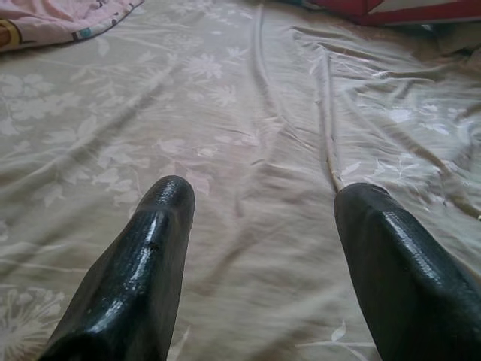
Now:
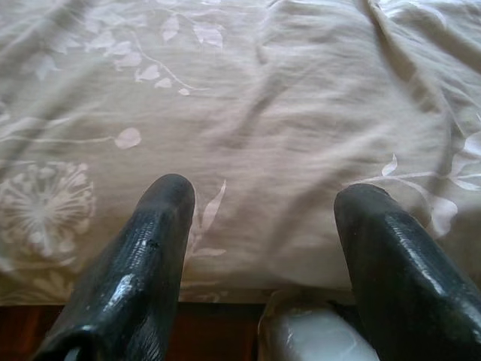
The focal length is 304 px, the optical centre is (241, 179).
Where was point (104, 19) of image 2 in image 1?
[114, 157]
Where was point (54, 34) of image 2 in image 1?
[69, 168]
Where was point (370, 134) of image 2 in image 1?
[325, 296]
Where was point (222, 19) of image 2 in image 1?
[212, 170]
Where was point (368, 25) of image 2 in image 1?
[332, 191]
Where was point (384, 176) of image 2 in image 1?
[333, 342]
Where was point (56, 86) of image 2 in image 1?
[58, 213]
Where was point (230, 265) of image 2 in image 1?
out of view
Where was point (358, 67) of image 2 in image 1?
[320, 228]
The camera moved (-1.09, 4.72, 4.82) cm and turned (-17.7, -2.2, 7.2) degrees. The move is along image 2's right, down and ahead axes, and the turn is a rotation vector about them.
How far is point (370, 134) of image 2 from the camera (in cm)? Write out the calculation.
Same point in image 1: (325, 296)
Lens distortion: small
With the camera's turn undone = (325, 296) rotated by (17.7, 2.2, -7.2) degrees = (340, 186)
Parallax in y = 186 - 134 = 52 px
Pixels from centre = 186 - 179 = 7 px
Depth = (focal length × move down - pixels from centre × move ahead) / parallax = (304 × 4.72 - 7 × 4.82) / 52 = (1434.88 - 33.74) / 52 = 1401.14 / 52 = 26.9 cm
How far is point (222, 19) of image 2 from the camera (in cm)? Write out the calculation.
Same point in image 1: (212, 170)
Lens distortion: small
With the camera's turn undone = (212, 170) rotated by (17.7, 2.2, -7.2) degrees = (215, 76)
Parallax in y = 76 - 19 = 57 px
Pixels from centre = 76 - 179 = -103 px
Depth = (focal length × move down - pixels from centre × move ahead) / parallax = (304 × 4.72 - (-103) × 4.82) / 57 = (1434.88 - (-496.46)) / 57 = 1931.34 / 57 = 33.9 cm
